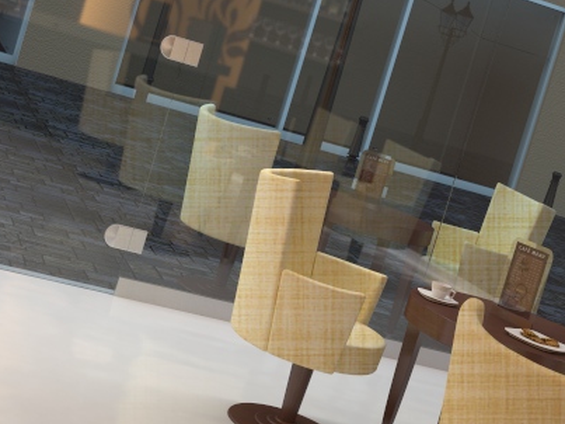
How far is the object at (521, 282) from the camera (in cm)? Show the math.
Endpoints: (534, 244), (513, 312)
Real size ~ 28.6 cm
Size in the image = sqrt((534 - 513)**2 + (312 - 244)**2) = 71 px
Focal length ~ 1240 px
Depth = focal length * real size / size in the image = 1240 * 28.6 / 71 = 499.5 cm
